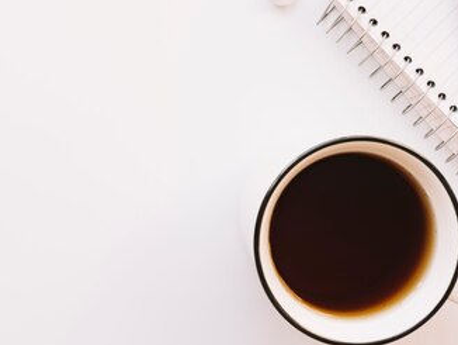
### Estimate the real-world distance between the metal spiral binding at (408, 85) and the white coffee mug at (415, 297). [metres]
About 0.106 metres

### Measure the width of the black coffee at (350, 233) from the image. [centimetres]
About 7.6 centimetres

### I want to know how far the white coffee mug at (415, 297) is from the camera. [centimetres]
About 63.7 centimetres

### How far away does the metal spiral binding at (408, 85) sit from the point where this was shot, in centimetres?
About 67.4 centimetres

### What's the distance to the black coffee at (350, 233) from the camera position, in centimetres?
About 65.6 centimetres

